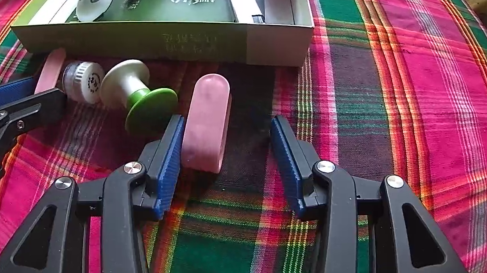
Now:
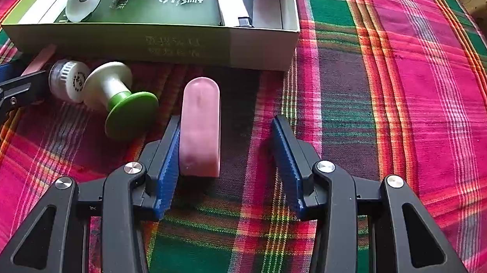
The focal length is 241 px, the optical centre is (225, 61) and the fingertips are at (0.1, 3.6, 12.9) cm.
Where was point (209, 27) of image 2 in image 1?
[224, 24]
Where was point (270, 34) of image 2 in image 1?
[285, 30]
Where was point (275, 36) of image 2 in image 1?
[290, 31]
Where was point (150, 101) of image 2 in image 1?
[170, 97]
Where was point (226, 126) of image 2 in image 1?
[243, 121]
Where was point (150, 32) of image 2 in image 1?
[165, 30]
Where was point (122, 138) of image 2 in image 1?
[140, 135]
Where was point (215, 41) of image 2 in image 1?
[231, 38]
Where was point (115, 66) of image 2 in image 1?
[133, 64]
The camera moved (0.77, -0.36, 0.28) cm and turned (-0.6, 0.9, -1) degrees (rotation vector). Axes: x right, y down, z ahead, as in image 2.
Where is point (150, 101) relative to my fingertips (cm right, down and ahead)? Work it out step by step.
Match in image 1: (170, 97)
Lens distortion: too large to triangulate
Depth: about 11.8 cm
Right of the camera: about -3.9 cm
Down from the camera: about 2.1 cm
Offset = (right, down, depth) - fingertips = (-3.9, 2.1, 11.8) - (0.1, 3.6, 12.9) = (-4.0, -1.5, -1.1) cm
Between the fingers? maybe
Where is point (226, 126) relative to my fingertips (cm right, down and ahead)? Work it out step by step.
Match in image 1: (243, 121)
Lens distortion: too large to triangulate
Depth: about 12.9 cm
Right of the camera = (x - centre x) * depth / focal length = (226 - 225) * 12.9 / 241 = 0.1 cm
Down from the camera = (y - centre y) * depth / focal length = (126 - 61) * 12.9 / 241 = 3.5 cm
Offset = (right, down, depth) - fingertips = (0.1, 3.5, 12.9) - (0.1, 3.6, 12.9) = (0.0, -0.1, 0.0) cm
Between the fingers? yes
